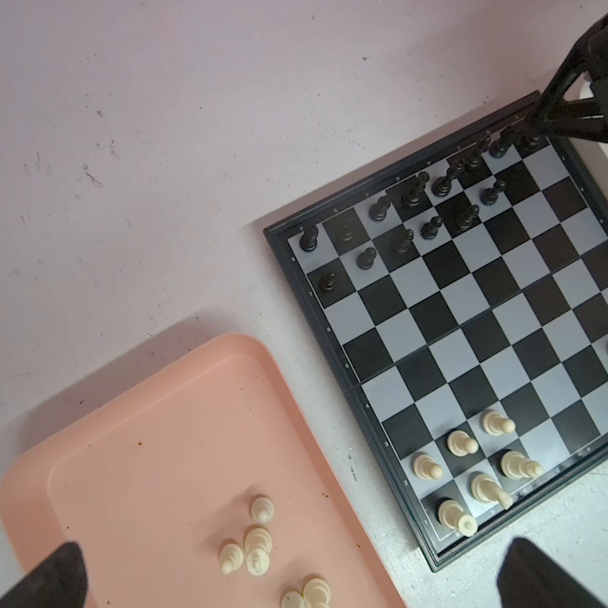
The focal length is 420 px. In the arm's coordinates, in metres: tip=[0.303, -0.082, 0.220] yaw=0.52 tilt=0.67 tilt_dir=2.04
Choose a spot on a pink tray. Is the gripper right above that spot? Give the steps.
Pink tray: pixel (143, 484)
Going straight down, the gripper lands at: (272, 473)
Error right in the picture ≈ -0.090 m
Error up in the picture ≈ -0.006 m
Picture right, in the arm's axes = (cos(yaw), sin(yaw)) = (cos(0.52), sin(0.52)) = (0.868, 0.497)
Picture up, in the arm's axes = (-sin(yaw), cos(yaw)) = (-0.497, 0.868)
Move = error right × picture right + error up × picture up = -0.090 × (0.868, 0.497) + (-0.006) × (-0.497, 0.868) = (-0.075, -0.050) m
Goal = tip + move = (0.303, -0.082) + (-0.075, -0.050) = (0.228, -0.132) m
Length of the move = √((-0.075)² + (-0.050)²) = 0.090 m
Lined up (within 0.02 m)? 0.090 ≥ 0.02, so no
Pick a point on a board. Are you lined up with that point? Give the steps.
Board: pixel (480, 319)
Going straight down, the gripper lands at: (272, 473)
Error right in the picture ≈ 0.151 m
Error up in the picture ≈ 0.100 m
Picture right, in the arm's axes = (cos(yaw), sin(yaw)) = (cos(0.52), sin(0.52)) = (0.868, 0.497)
Picture up, in the arm's axes = (-sin(yaw), cos(yaw)) = (-0.497, 0.868)
Move = error right × picture right + error up × picture up = 0.151 × (0.868, 0.497) + 0.100 × (-0.497, 0.868) = (0.081, 0.162) m
Goal = tip + move = (0.303, -0.082) + (0.081, 0.162) = (0.384, 0.080) m
Length of the move = √(0.081² + 0.162²) = 0.181 m
Lined up (within 0.02 m)? 0.181 ≥ 0.02, so no
